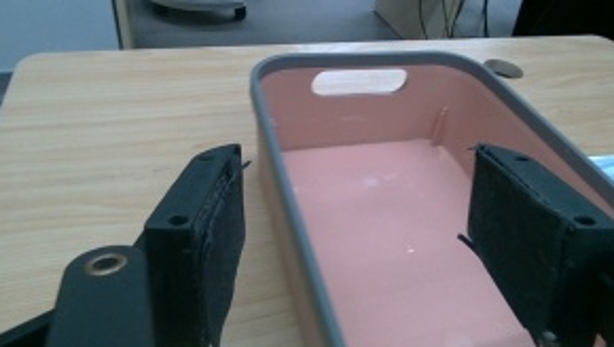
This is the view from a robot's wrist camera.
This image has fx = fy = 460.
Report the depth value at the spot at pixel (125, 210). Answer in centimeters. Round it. approximately 33 centimeters
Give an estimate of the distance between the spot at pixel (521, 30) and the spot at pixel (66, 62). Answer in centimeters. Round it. approximately 149 centimeters
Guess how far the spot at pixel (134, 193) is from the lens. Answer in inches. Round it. approximately 13 inches
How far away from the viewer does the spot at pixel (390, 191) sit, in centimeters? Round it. approximately 37 centimeters
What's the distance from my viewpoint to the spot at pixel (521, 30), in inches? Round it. approximately 60 inches
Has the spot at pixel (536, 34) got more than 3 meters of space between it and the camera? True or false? false
